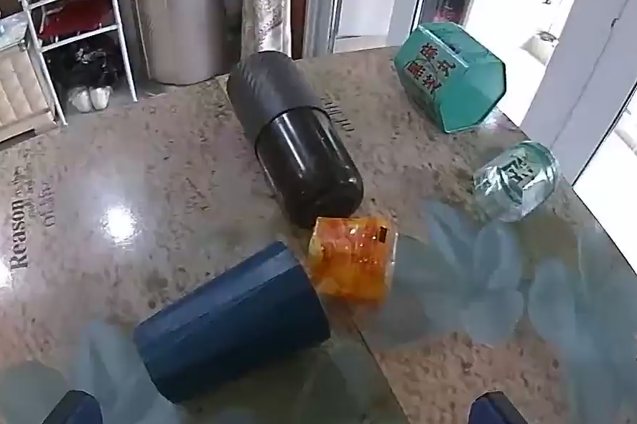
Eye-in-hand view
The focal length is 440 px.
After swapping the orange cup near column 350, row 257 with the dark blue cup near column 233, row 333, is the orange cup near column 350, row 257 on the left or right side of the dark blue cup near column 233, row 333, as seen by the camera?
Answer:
left
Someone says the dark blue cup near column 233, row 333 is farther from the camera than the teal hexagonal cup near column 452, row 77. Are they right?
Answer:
no
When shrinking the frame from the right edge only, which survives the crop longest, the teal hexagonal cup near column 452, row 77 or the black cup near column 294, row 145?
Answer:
the black cup
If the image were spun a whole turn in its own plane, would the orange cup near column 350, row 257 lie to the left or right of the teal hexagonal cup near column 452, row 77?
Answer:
left
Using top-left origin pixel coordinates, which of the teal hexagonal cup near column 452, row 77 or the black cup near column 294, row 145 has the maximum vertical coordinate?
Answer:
the black cup
